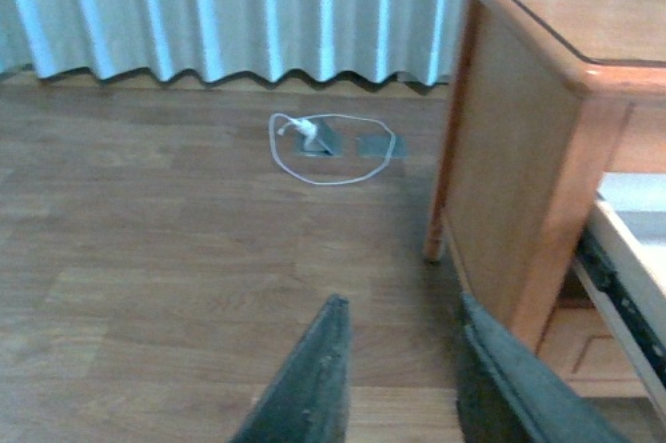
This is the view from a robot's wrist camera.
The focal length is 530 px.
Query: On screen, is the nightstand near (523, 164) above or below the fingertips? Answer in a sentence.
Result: The nightstand near (523, 164) appears above the fingertips in the photo.
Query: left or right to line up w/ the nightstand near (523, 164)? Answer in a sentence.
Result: From the hand's current position, the nightstand near (523, 164) is to the right.
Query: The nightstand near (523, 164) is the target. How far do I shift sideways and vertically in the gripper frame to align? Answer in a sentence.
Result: The alignment correction needed for the nightstand near (523, 164) in the gripper frame is 16.2cm right and 14.5cm down.
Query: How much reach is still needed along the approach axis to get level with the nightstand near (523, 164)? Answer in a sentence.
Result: The axial distance from the jaws to the nightstand near (523, 164) is 37.7cm.
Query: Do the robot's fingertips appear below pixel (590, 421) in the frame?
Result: No.
